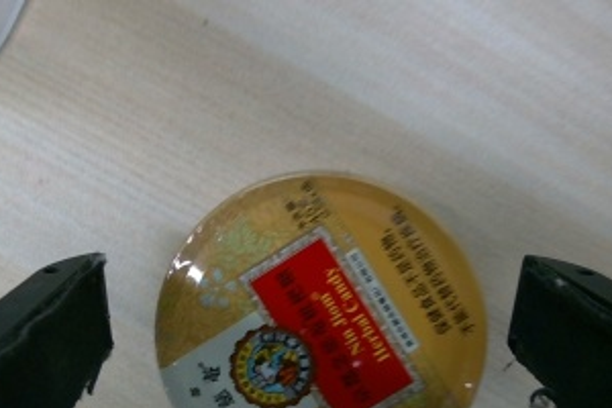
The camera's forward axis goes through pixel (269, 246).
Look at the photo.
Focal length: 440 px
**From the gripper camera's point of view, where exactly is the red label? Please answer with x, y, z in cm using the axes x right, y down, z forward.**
(0.8, 1.0, 9.5)

